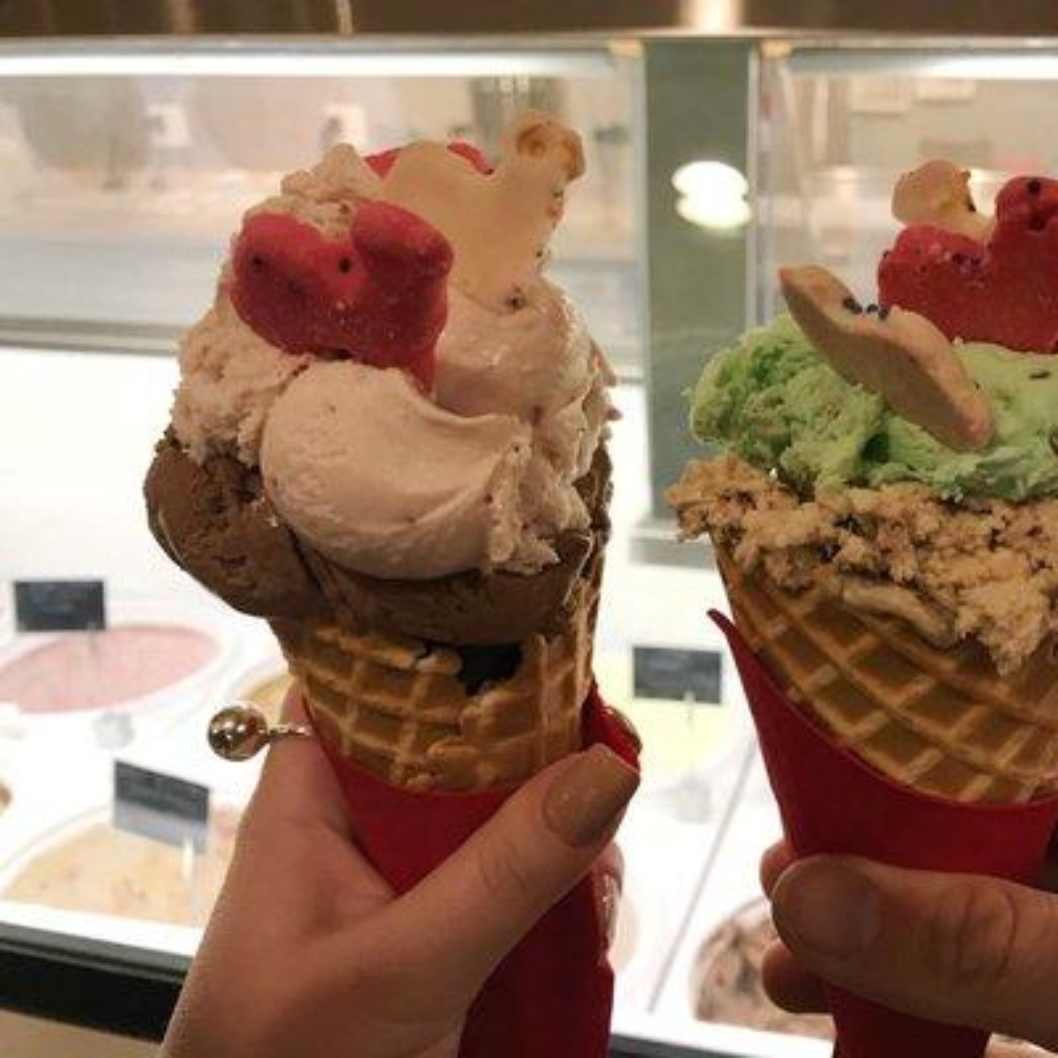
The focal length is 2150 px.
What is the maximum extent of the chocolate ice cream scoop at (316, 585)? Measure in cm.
6.7 cm
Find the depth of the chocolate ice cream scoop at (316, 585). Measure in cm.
34.8 cm
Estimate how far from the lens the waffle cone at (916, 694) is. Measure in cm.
34.0 cm
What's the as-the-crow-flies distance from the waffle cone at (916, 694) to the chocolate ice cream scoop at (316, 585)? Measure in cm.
9.8 cm
